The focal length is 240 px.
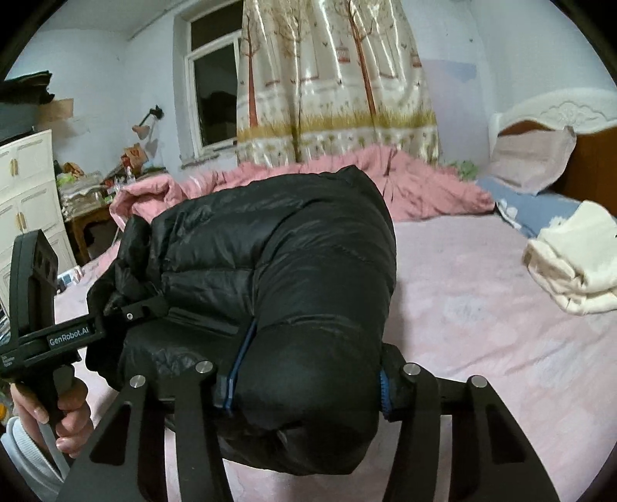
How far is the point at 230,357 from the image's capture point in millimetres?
84

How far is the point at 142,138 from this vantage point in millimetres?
1367

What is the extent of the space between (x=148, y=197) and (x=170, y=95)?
4.709 feet

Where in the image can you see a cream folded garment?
(574,263)

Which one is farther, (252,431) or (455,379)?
(455,379)

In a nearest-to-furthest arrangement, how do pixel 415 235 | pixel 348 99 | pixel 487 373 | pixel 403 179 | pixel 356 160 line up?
pixel 487 373 < pixel 415 235 < pixel 403 179 < pixel 356 160 < pixel 348 99

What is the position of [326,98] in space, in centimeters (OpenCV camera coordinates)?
(10.0, -89.2, 108.6)

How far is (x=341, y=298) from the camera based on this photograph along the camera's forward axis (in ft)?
0.332

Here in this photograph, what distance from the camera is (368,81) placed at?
104.4 cm

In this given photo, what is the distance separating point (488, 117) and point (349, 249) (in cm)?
165.4

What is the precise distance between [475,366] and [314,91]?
140.5cm

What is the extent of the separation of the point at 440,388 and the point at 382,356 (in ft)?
0.095

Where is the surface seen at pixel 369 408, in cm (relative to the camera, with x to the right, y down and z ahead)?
(2.1, 5.2, 6.9)

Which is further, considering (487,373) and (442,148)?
(442,148)

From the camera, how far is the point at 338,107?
1087 millimetres

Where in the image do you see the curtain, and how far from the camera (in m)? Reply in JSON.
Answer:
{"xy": [331, 85], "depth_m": 1.033}

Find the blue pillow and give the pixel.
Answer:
[528,208]

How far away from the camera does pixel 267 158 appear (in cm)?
126.8

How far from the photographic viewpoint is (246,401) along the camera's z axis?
7.0 centimetres

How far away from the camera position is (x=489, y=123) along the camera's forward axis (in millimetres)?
965
